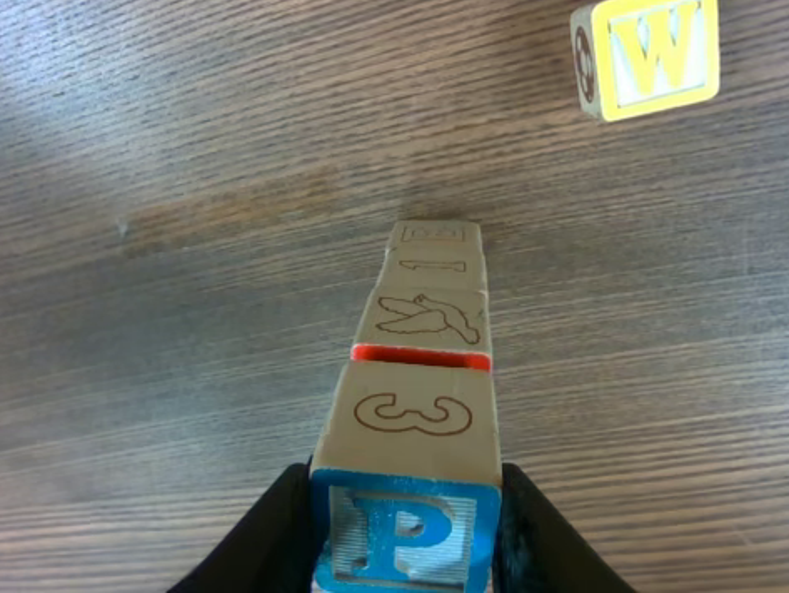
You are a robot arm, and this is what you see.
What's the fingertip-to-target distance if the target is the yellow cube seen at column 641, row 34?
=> 0.125 m.
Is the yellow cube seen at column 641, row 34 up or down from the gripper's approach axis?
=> Up.
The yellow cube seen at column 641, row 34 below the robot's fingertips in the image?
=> No.
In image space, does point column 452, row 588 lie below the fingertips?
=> Yes.
